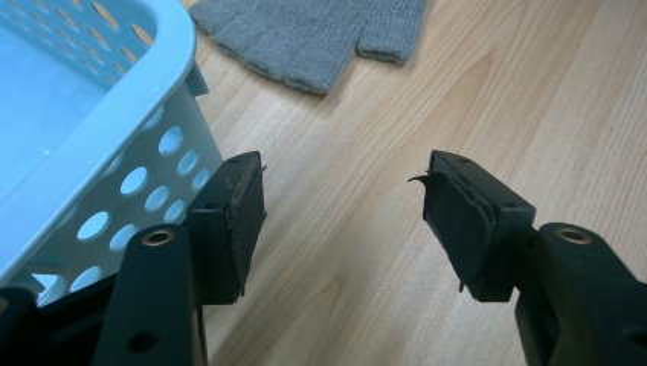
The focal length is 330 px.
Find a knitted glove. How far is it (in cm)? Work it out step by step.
Location: (293, 38)
Edge pixels: (220, 46), (414, 46)
Apparent size = 414 - 220 = 194 px
True size ~ 10.1 cm
Depth = focal length * true size / apparent size = 330 * 10.1 / 194 = 17.2 cm
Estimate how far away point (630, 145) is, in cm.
16.1
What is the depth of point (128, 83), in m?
0.07
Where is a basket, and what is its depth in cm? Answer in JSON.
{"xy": [110, 159], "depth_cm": 6.5}
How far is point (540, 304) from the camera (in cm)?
6.6
